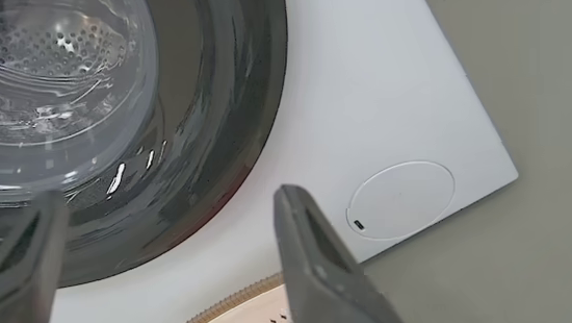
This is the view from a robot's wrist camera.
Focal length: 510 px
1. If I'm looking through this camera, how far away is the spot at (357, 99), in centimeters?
46.7cm
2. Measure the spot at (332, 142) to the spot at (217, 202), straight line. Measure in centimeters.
12.0cm
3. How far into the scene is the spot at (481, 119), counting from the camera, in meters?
0.515m
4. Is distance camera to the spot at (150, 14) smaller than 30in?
yes
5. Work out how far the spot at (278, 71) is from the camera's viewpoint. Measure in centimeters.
40.5cm
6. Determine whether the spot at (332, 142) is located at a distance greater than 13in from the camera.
yes
